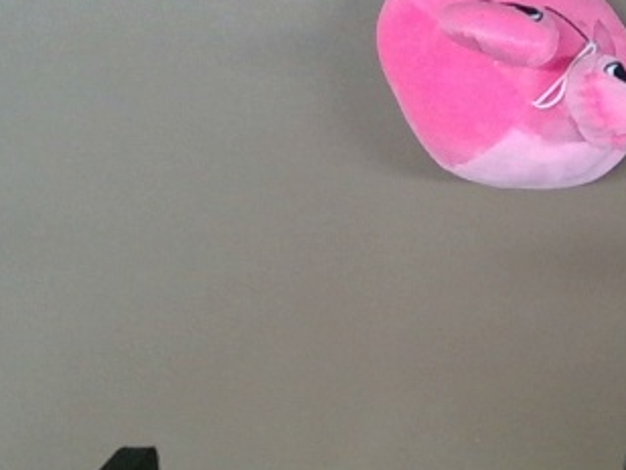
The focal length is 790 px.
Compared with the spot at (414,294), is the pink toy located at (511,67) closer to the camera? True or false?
true
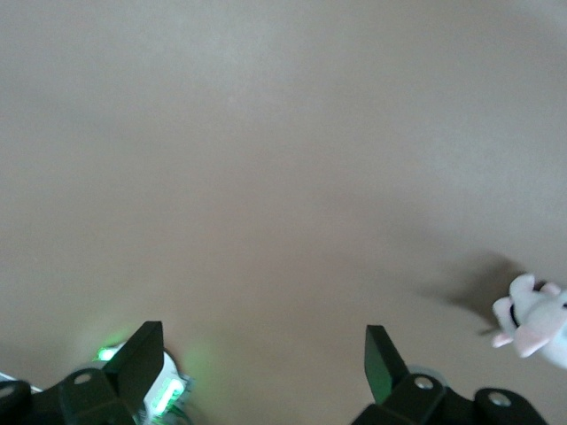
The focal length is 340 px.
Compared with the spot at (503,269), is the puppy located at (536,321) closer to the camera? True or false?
true
